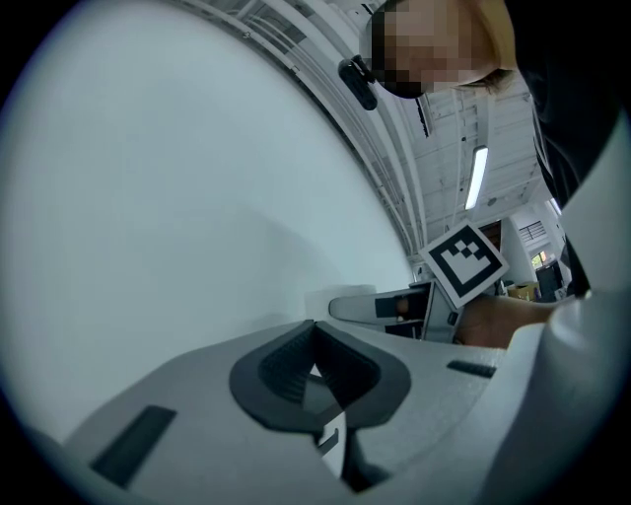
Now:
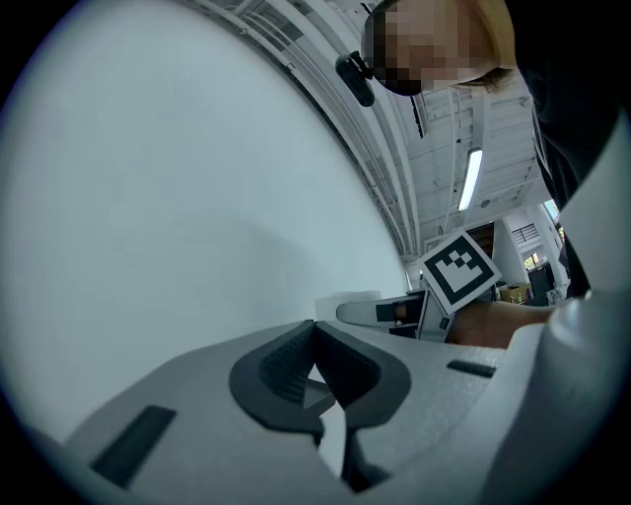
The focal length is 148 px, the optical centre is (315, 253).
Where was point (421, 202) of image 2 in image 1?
[428, 202]
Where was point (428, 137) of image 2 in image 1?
[433, 136]
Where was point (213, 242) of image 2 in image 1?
[230, 245]
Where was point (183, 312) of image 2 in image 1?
[202, 315]
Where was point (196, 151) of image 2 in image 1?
[210, 155]
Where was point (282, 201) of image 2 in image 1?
[294, 204]
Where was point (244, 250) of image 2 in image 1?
[259, 252]
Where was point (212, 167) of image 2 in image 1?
[226, 171]
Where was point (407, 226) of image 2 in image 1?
[414, 226]
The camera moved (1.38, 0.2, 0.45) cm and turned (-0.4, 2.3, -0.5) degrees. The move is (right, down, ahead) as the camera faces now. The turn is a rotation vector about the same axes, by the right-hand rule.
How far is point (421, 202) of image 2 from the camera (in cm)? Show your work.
Same point in image 1: (428, 202)
Lens distortion: too large to triangulate
Depth ≈ 190.3 cm
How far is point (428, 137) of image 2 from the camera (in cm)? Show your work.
Same point in image 1: (433, 136)
Lens distortion: too large to triangulate
Depth ≈ 105.3 cm
